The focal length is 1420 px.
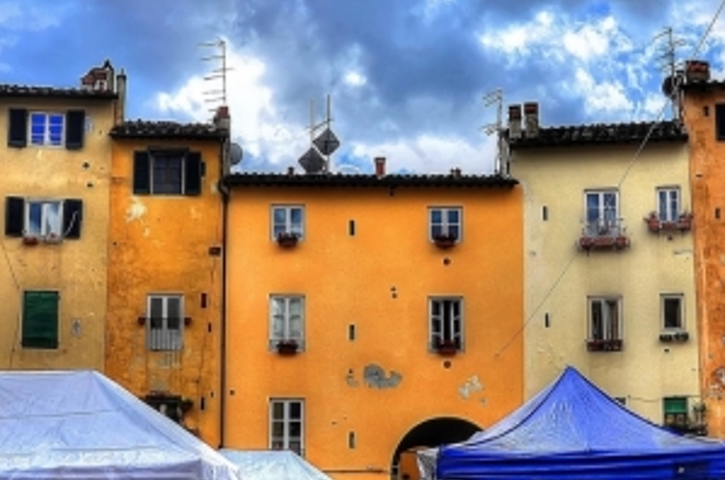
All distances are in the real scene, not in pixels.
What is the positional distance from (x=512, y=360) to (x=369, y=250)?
4692 millimetres

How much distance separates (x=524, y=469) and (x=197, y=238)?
87.2 feet

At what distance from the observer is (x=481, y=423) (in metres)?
36.3

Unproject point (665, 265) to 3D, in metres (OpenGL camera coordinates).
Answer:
(7.78, -0.66, -36.46)

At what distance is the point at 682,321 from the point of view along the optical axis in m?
36.0

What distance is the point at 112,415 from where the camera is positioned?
1106 centimetres

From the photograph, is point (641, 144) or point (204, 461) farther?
point (641, 144)

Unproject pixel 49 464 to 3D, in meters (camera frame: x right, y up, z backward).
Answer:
(-2.28, -1.63, -10.24)

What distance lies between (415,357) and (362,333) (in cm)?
152

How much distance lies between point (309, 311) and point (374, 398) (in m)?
2.84

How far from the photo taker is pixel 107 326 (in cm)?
3628

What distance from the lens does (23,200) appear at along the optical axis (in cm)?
3660

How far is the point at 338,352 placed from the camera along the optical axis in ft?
120

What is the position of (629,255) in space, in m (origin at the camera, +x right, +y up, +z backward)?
(6.88, -0.42, -36.66)

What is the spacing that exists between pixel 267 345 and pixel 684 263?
10913mm

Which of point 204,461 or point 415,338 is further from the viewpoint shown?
point 415,338

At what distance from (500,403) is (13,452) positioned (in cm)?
2670

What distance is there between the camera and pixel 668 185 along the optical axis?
36.9 m

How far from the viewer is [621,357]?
118 ft

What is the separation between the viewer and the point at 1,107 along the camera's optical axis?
3705 cm
